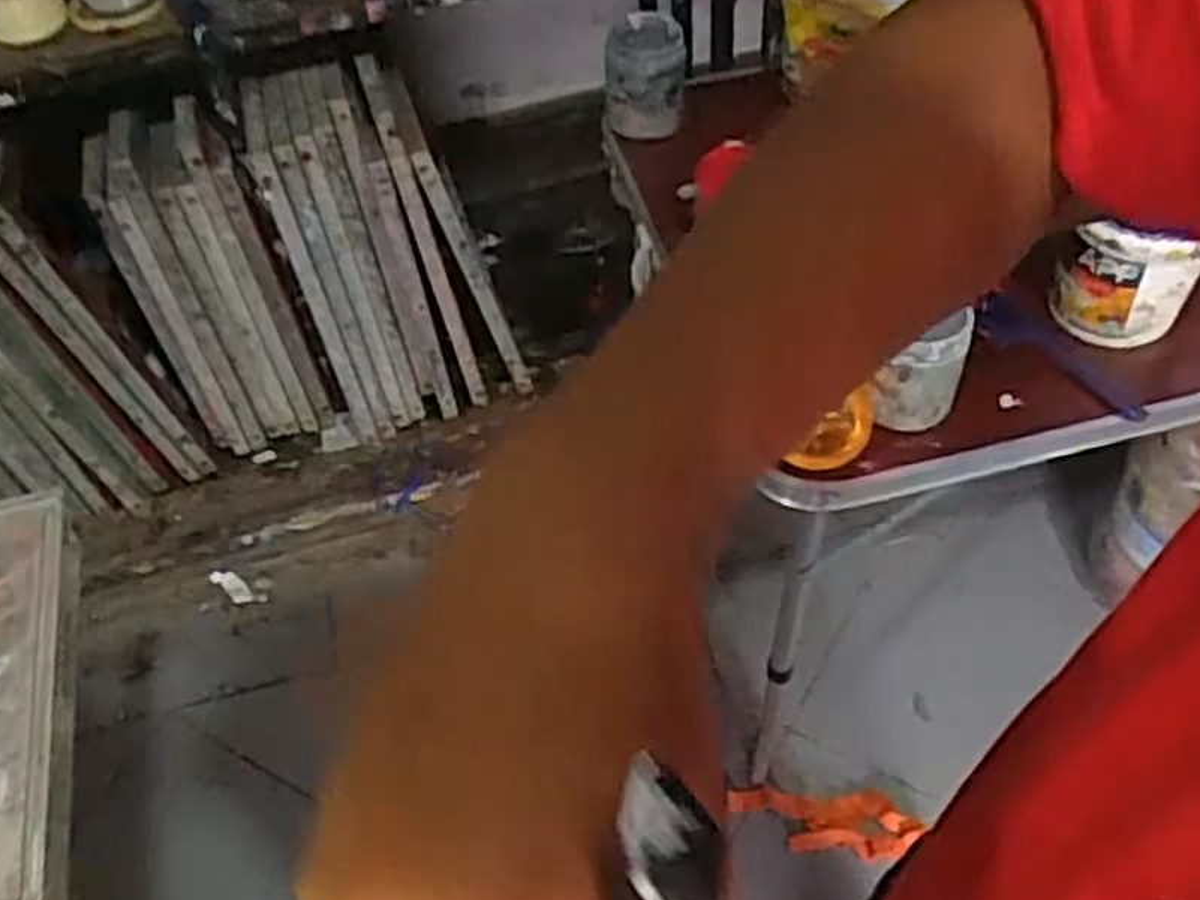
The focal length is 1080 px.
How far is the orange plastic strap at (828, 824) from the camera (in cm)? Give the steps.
Endpoints: (730, 813), (927, 827)
Real span ≈ 26.0 cm
Span in pixels = √((927 − 730)² + (827 − 813)²) = 197 px
Distance from the camera = focal length × real span / span in pixels = 1080 × 26.0 / 197 = 142.5 cm
